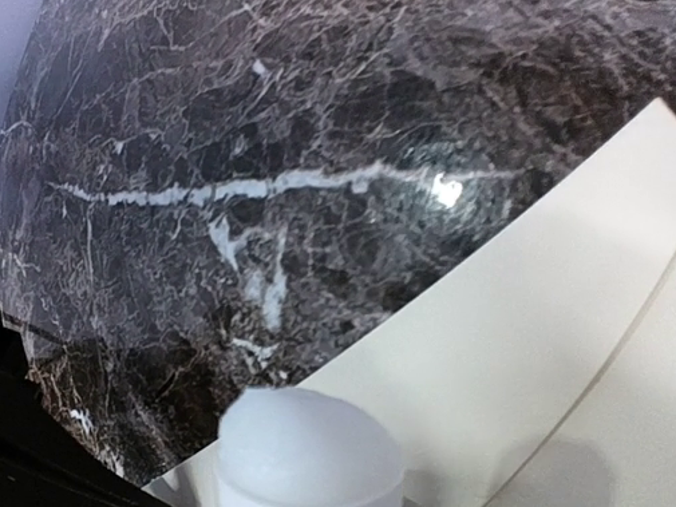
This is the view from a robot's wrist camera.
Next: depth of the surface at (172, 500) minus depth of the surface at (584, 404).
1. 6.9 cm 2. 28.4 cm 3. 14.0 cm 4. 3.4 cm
1. 6.9 cm

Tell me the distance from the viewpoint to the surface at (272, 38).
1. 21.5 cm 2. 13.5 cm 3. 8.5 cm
2. 13.5 cm

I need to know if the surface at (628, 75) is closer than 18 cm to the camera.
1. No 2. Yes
2. Yes

